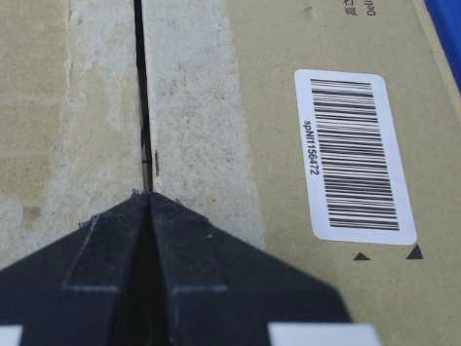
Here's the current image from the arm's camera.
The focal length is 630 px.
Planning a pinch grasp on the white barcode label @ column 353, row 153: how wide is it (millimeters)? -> Looks like 29 millimetres.
